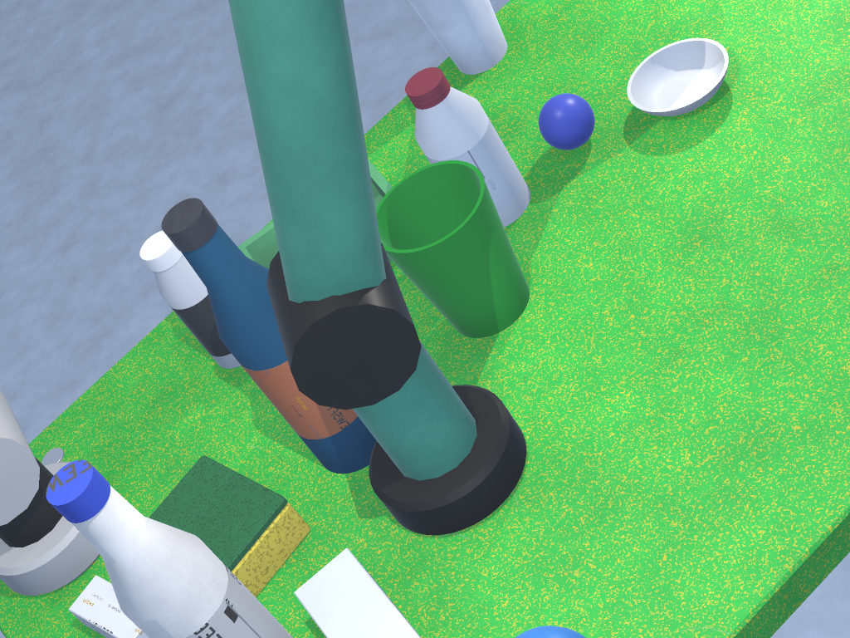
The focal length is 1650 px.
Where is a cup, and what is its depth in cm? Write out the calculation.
Position in the image: (461, 261)
Endpoints: (416, 171), (484, 337)
Size in pixels = √((484 − 416)² + (337 − 171)²) = 179 px
Real size ≈ 12.6 cm
Distance = focal length × real size / size in pixels = 1650 × 12.6 / 179 = 116.1 cm
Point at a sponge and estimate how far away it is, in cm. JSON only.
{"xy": [235, 521], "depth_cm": 110.6}
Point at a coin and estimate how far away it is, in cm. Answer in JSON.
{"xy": [53, 456], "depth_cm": 130.8}
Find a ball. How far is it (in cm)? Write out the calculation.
Position in the image: (566, 121)
Endpoints: (554, 96), (579, 146)
Size in pixels = √((579 − 554)² + (146 − 96)²) = 56 px
Real size ≈ 4.2 cm
Distance = focal length × real size / size in pixels = 1650 × 4.2 / 56 = 123.8 cm
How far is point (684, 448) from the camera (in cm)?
102.4
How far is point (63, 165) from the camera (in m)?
3.311
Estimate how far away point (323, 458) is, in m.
1.141
